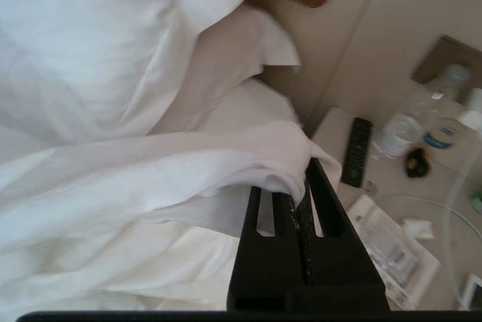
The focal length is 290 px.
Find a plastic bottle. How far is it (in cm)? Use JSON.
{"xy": [409, 123], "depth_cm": 54.6}
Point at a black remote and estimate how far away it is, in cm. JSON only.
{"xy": [360, 135], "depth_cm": 62.5}
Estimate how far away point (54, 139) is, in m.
0.367
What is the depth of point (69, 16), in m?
0.328
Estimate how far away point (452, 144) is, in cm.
59.6
